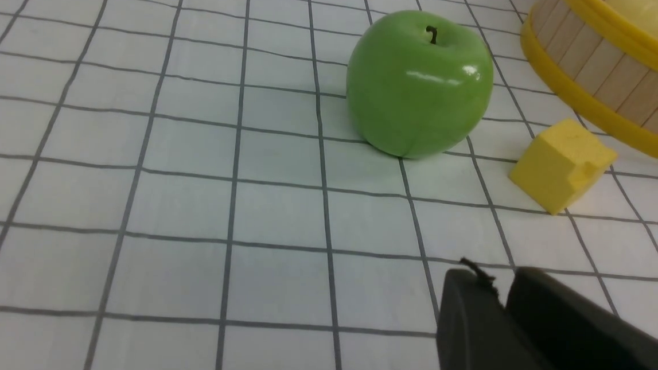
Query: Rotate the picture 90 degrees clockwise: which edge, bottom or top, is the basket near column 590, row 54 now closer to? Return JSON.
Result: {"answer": "bottom"}
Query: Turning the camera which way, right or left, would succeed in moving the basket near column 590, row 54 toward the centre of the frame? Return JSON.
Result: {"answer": "right"}
